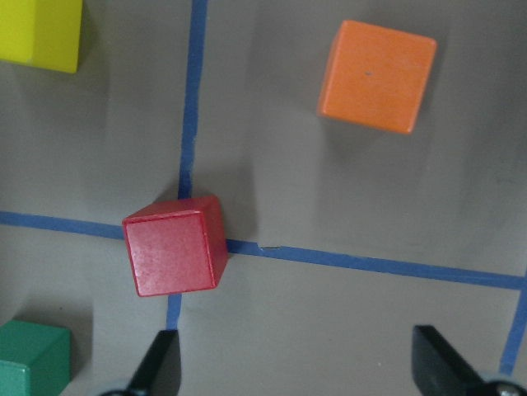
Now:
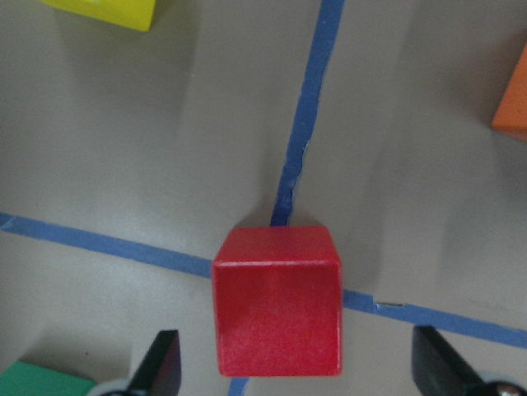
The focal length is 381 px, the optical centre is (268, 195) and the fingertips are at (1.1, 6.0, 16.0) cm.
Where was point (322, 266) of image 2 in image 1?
[194, 214]
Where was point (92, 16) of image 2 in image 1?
[38, 66]
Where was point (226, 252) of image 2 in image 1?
[135, 215]
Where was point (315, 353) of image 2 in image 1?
[198, 275]
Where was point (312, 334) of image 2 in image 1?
[194, 262]
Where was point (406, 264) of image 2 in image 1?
[276, 217]
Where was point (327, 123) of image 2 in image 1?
[206, 123]
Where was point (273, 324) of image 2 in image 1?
[168, 258]
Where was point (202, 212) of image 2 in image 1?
[129, 194]
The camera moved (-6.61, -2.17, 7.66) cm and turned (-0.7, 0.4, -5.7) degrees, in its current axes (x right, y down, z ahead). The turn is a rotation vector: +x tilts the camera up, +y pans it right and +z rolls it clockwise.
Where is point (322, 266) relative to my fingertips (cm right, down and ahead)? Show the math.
Same point in image 1: (194, 214)
Lens distortion: small
With the camera's turn undone = (194, 214) rotated by (0.7, -0.4, 5.7) degrees = (190, 202)
Shift in x = 190 - 322 = -132 px
Pixels from centre = 190 - 268 = -78 px
Depth = (focal length * move right - pixels from centre * move ahead) / shift = (381 * (-6.61) - (-78) * 7.66) / (-132) = (-2518.41 - (-597.48)) / (-132) = -1920.93 / (-132) = 14.6 cm
Right of the camera = (x - centre x) * depth / focal length = (322 - 268) * 14.6 / 381 = 2.1 cm
Down from the camera = (y - centre y) * depth / focal length = (266 - 195) * 14.6 / 381 = 2.7 cm
From the fingertips = (right, down, depth) - fingertips = (2.1, 2.7, 14.6) - (1.1, 6.0, 16.0) = (1.0, -3.3, -1.4) cm
Would closing now pinch that exact spot? no
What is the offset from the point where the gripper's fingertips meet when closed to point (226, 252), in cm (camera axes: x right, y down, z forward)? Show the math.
Same point in image 1: (135, 215)
Lens distortion: small
With the camera's turn undone = (135, 215) rotated by (0.7, -0.4, 5.7) degrees = (131, 197)
Shift in x = 131 - 226 = -95 px
Pixels from centre = 131 - 268 = -137 px
Depth = (focal length * move right - pixels from centre * move ahead) / shift = (381 * (-6.61) - (-137) * 7.66) / (-95) = (-2518.41 - (-1049.42)) / (-95) = -1468.99 / (-95) = 15.5 cm
Right of the camera = (x - centre x) * depth / focal length = (226 - 268) * 15.5 / 381 = -1.7 cm
Down from the camera = (y - centre y) * depth / focal length = (252 - 195) * 15.5 / 381 = 2.3 cm
From the fingertips = (right, down, depth) - fingertips = (-1.7, 2.3, 15.5) - (1.1, 6.0, 16.0) = (-2.8, -3.7, -0.5) cm
Would closing now pinch that exact spot? no
